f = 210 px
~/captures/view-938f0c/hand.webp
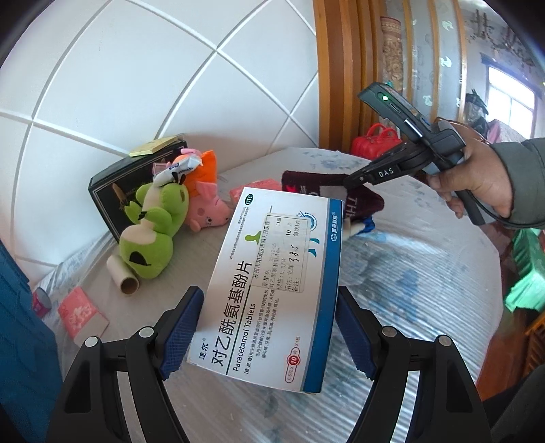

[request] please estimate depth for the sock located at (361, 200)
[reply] 28.6 cm
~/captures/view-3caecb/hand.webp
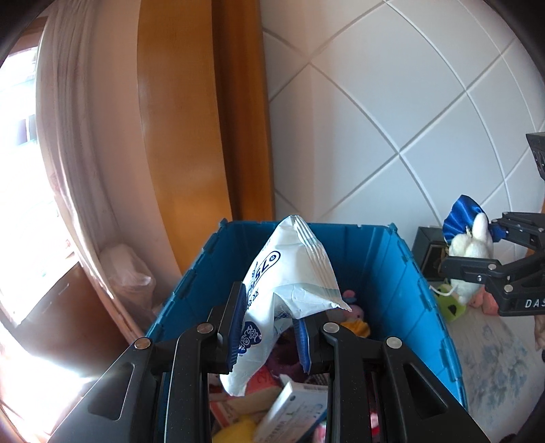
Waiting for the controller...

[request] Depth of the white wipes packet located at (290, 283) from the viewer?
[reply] 9.0 cm
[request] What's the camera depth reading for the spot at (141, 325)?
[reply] 108.4 cm
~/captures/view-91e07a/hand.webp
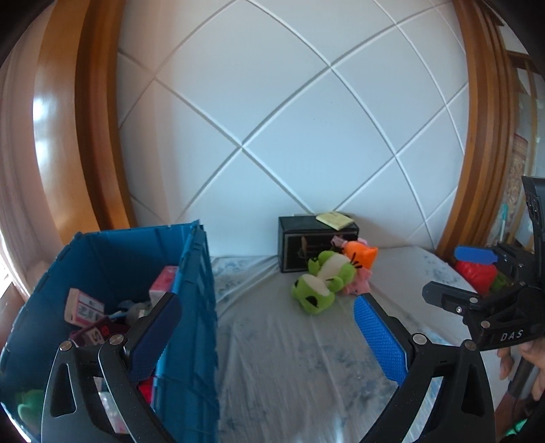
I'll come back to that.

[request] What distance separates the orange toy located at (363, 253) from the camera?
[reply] 62.8 cm
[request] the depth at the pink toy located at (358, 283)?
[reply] 65.0 cm
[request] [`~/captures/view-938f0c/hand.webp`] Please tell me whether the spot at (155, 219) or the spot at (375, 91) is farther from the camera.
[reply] the spot at (155, 219)
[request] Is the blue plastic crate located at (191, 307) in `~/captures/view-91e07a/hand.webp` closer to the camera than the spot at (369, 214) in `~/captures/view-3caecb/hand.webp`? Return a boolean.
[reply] true
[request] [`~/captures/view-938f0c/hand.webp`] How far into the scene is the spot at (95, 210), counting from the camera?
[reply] 47.7 cm
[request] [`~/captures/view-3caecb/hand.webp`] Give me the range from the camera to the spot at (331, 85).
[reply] 52.1 cm
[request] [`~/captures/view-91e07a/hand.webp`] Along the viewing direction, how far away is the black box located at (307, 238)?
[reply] 70.7 cm
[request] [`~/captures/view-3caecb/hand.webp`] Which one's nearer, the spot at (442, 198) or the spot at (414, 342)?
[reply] the spot at (414, 342)
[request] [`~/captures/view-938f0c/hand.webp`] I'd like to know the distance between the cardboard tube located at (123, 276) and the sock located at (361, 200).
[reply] 44.4 cm
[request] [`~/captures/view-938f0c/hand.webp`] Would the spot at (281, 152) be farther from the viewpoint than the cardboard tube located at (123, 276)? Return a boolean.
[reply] true
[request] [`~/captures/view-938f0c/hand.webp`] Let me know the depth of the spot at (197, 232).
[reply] 47.8 cm
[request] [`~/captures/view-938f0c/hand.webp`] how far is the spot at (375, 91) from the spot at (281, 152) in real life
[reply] 68.4 cm
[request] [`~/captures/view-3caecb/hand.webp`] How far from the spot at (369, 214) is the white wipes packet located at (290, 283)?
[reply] 72.4 cm
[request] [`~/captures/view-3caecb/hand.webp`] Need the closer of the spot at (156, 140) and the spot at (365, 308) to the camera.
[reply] the spot at (365, 308)
